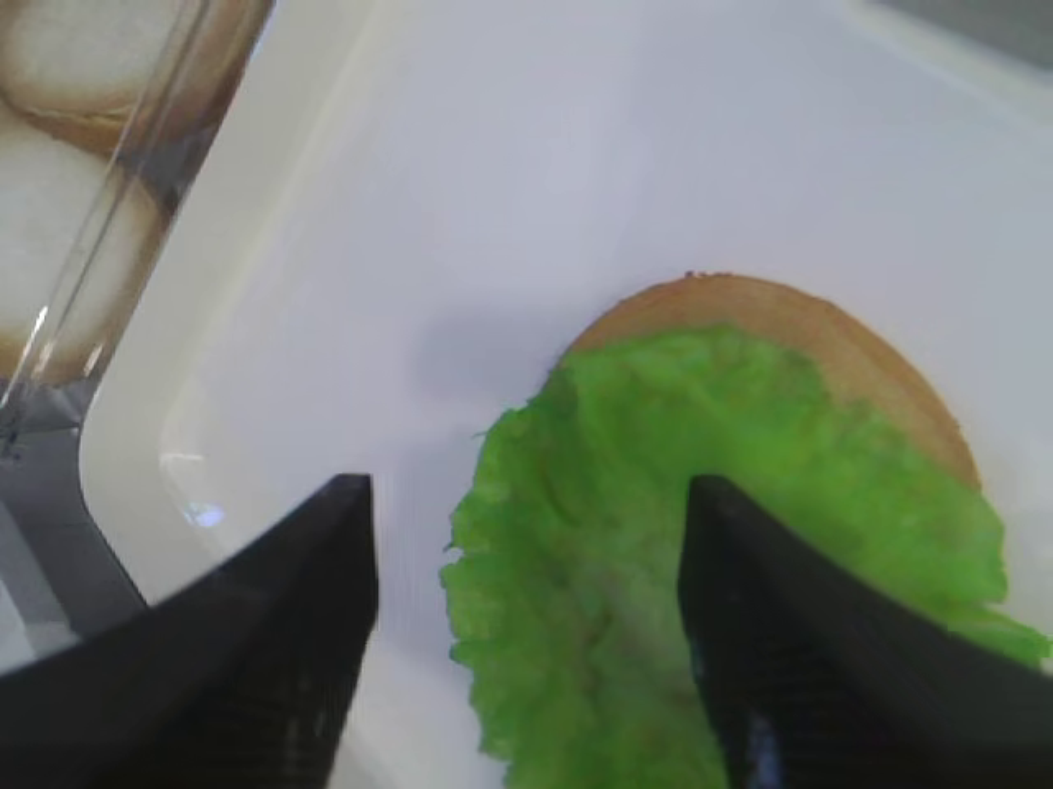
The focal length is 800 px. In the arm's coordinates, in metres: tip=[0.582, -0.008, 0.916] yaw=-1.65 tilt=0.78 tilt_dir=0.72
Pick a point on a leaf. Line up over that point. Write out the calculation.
Leaf: at (629, 510)
Spot straight below the gripper: (673, 519)
Gap right in the image: about -0.009 m
Gap up in the image: about 0.002 m
Image right, in the arm's axes = (cos(yaw), sin(yaw)) = (cos(-1.65), sin(-1.65)) = (-0.079, -0.997)
Image up, in the arm's axes = (-sin(yaw), cos(yaw)) = (0.997, -0.079)
Move = gap right * image right + gap up * image up = -0.009 * (-0.079, -0.997) + 0.002 * (0.997, -0.079) = (0.003, 0.009) m
Target = tip + move = (0.582, -0.008) + (0.003, 0.009) = (0.585, 0.001) m
Distance to move = sqrt(0.003^2 + 0.009^2) = 0.009 m
Lined up before moving (within 0.02 m)? 0.009 < 0.02, so yes
